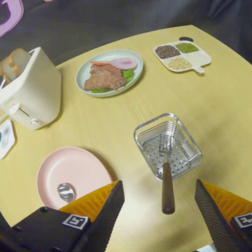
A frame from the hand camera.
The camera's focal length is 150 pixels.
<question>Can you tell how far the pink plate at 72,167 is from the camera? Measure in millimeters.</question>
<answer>Roughly 326 mm.</answer>
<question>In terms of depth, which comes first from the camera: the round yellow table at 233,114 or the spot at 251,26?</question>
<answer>Should be the round yellow table at 233,114.</answer>
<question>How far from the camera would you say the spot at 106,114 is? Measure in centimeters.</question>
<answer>The depth is 38.1 cm.</answer>
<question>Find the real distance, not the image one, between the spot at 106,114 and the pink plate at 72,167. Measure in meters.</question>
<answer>They're about 0.169 m apart.</answer>
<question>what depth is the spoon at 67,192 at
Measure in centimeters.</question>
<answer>About 29.5 cm.</answer>
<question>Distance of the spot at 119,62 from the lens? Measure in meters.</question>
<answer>The spot at 119,62 sits about 0.449 m away.</answer>
